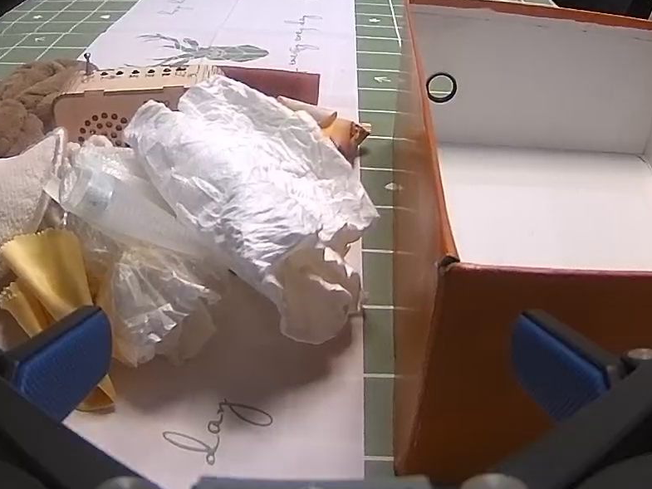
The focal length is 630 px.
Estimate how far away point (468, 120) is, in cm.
46.3
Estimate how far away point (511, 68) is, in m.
0.438
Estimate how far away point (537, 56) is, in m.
0.432
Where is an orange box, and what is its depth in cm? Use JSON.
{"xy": [597, 173], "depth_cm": 44.1}
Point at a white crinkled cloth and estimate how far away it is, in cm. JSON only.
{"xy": [247, 169], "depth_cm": 26.9}
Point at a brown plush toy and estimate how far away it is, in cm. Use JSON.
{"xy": [7, 113], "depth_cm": 39.9}
